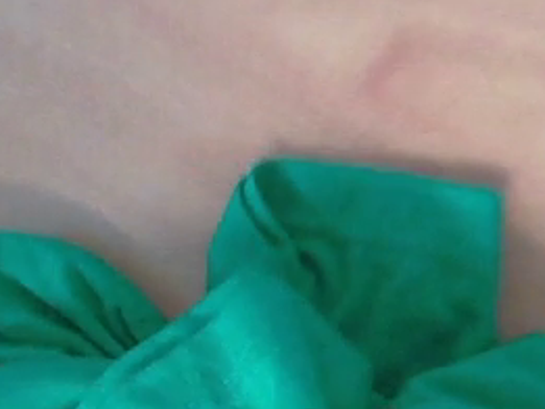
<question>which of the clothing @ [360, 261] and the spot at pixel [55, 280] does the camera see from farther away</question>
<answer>spot at pixel [55, 280]</answer>
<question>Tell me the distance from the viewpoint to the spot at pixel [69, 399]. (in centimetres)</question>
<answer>24.4</answer>
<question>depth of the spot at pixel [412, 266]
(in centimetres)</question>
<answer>22.2</answer>
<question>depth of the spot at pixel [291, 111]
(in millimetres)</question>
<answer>245</answer>
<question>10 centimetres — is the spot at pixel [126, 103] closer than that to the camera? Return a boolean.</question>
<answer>false</answer>
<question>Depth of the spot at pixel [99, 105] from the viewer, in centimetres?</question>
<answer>27.7</answer>
